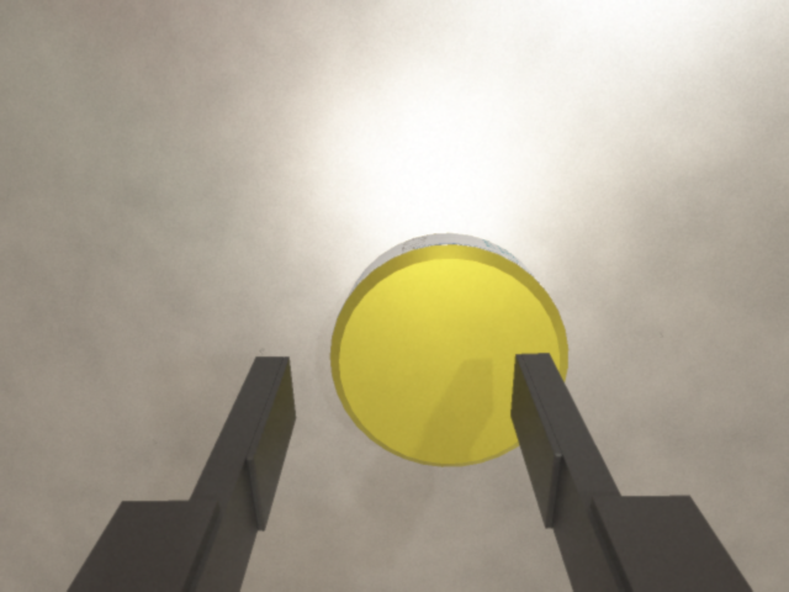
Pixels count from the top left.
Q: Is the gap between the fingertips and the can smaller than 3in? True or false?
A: True.
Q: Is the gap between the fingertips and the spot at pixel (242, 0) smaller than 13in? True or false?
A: True.
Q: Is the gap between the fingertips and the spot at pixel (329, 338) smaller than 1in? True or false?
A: False.
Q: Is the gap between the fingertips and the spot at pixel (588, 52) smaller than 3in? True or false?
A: False.
